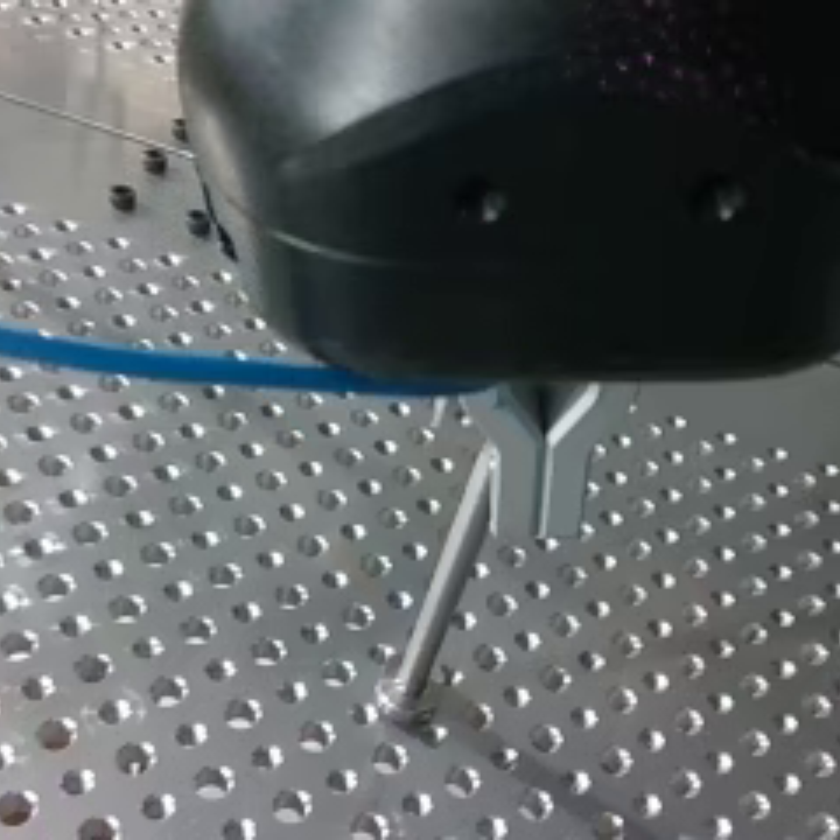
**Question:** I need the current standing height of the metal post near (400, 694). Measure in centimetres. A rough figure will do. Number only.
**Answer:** 9

